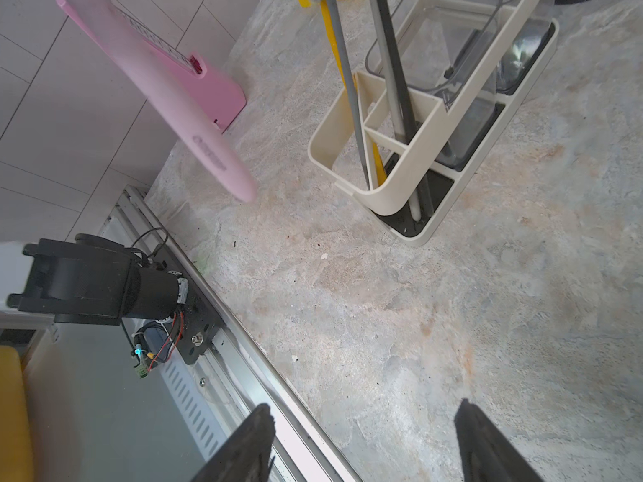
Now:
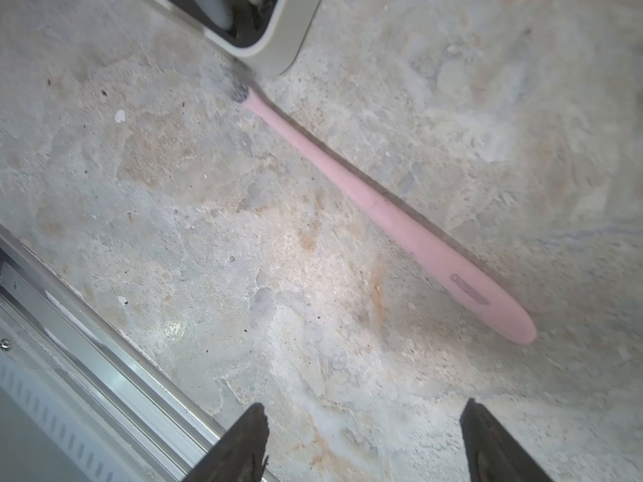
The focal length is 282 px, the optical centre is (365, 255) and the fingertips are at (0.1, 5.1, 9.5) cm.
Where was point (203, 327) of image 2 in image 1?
[347, 379]
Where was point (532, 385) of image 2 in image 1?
[573, 432]
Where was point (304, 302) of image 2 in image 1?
[420, 366]
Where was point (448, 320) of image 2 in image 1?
[514, 383]
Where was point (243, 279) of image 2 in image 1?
[382, 349]
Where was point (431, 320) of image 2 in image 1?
[503, 383]
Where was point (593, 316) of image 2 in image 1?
[603, 386]
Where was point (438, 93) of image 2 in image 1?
[501, 262]
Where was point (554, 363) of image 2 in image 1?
[585, 417]
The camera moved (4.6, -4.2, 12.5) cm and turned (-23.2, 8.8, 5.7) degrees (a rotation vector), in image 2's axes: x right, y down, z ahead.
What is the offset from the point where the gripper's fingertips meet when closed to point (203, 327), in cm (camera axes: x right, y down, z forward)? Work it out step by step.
In image 1: (347, 379)
Lens distortion: small
Without the rotation = (347, 379) rotated by (23.2, -8.8, -5.7) degrees = (312, 262)
Disparity in x = 312 - 203 = 109 px
Pixels from centre = 312 - 365 = -53 px
Depth = (focal length * move right - pixels from centre * move ahead) / disparity = (282 * 4.6 - (-53) * 12.5) / 109 = (1297.2 - (-662.5)) / 109 = 1959.7 / 109 = 18.0 cm
Right of the camera ≈ -10.3 cm
Down from the camera ≈ 4.3 cm
Offset = (right, down, depth) - fingertips = (-10.3, 4.3, 18.0) - (0.1, 5.1, 9.5) = (-10.4, -0.8, 8.5) cm
Between the fingers? no
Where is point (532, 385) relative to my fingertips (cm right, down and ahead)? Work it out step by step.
In image 1: (573, 432)
Lens distortion: small
Without the rotation = (573, 432) rotated by (23.2, -8.8, -5.7) degrees = (500, 277)
Disparity in y = 277 - 385 = -108 px
Pixels from centre = 277 - 255 = 22 px
Depth = (focal length * move down - pixels from centre * move ahead) / disparity = (282 * (-4.2) - 22 * 12.5) / (-108) = (-1184.4 - 275) / (-108) = -1459.4 / (-108) = 13.5 cm
Right of the camera ≈ 8.0 cm
Down from the camera ≈ 5.8 cm
Offset = (right, down, depth) - fingertips = (8.0, 5.8, 13.5) - (0.1, 5.1, 9.5) = (7.9, 0.7, 4.0) cm
Between the fingers? no
